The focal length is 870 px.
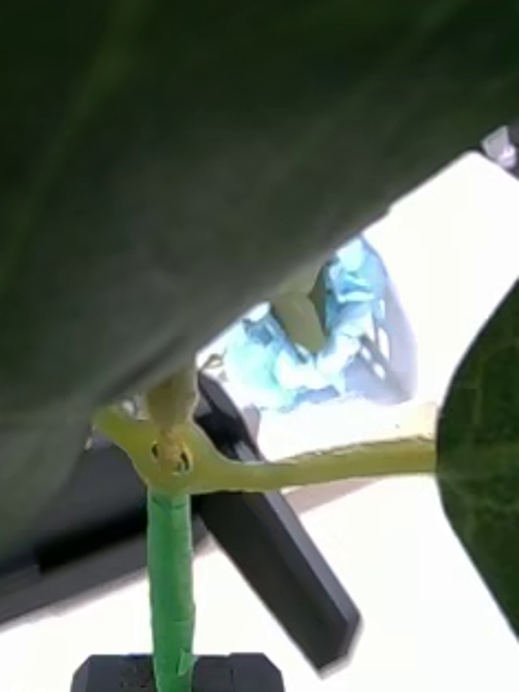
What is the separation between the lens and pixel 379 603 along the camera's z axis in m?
0.554

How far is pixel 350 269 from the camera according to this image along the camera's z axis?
638 mm

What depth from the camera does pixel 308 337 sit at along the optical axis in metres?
0.630

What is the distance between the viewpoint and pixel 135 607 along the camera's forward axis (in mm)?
588

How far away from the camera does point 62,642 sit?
0.580m

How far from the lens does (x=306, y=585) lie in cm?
23.4

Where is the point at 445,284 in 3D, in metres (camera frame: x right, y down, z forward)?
(0.161, -0.056, 0.781)

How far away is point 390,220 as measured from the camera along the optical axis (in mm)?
885

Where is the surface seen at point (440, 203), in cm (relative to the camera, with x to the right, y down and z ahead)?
(18.1, -14.6, 88.6)

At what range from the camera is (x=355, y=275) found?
0.636m

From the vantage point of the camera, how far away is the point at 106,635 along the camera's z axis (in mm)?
576

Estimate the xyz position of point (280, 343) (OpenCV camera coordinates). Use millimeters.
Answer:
(15, -3, 667)
